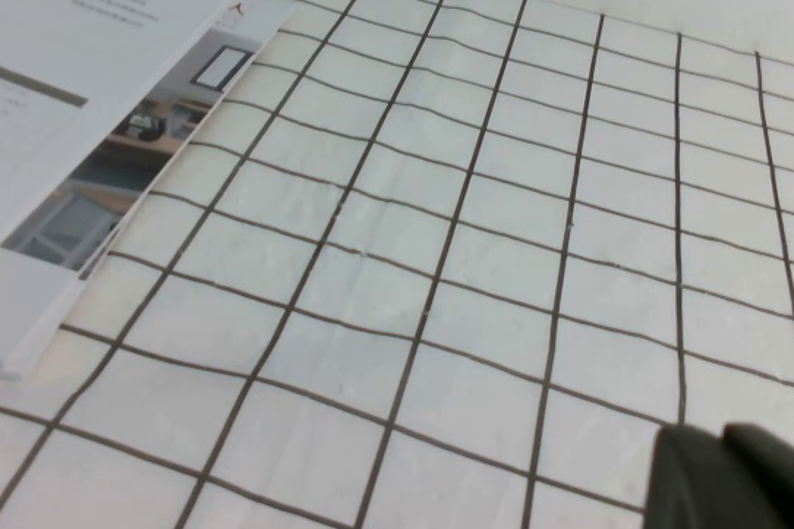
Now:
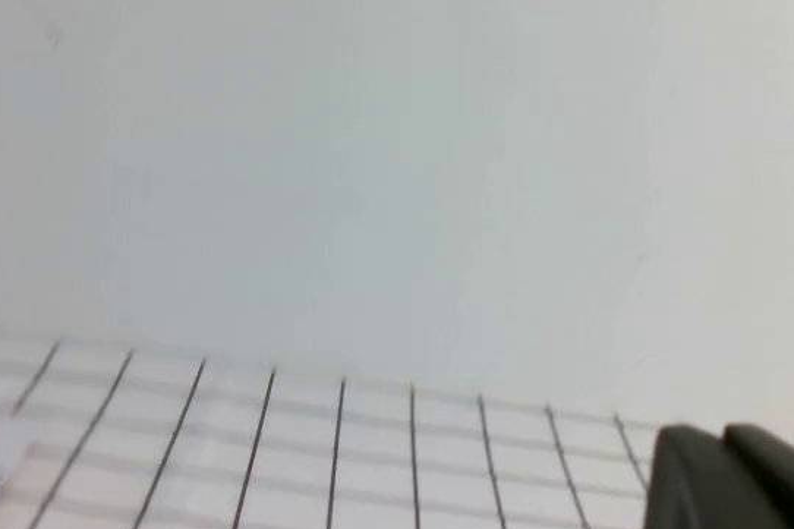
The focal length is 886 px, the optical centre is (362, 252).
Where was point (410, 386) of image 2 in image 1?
[673, 33]
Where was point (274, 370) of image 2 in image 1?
out of view
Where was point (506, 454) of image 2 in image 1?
[776, 112]
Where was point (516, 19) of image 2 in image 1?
out of view
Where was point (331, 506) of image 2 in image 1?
[583, 127]
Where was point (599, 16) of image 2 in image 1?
out of view
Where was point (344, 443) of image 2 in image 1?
[598, 74]
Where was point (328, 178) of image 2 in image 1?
out of view
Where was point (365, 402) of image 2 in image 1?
[622, 40]
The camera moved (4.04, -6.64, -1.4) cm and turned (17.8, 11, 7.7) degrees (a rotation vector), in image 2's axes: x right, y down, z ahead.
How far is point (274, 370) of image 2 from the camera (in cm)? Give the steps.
Match in image 1: out of view, so can't triangulate
Depth ≈ 61.6 cm
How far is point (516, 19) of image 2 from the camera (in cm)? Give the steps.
Match in image 1: out of view, so can't triangulate
Depth ≈ 51.3 cm
